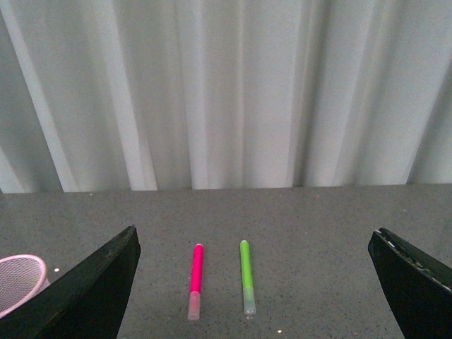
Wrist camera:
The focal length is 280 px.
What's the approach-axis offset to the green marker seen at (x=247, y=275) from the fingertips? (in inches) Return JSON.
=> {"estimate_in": 8.5}
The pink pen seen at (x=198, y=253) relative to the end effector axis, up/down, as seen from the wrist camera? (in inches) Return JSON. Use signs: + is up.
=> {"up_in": -11.1}
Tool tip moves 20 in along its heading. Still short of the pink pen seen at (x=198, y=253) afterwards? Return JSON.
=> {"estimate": false}
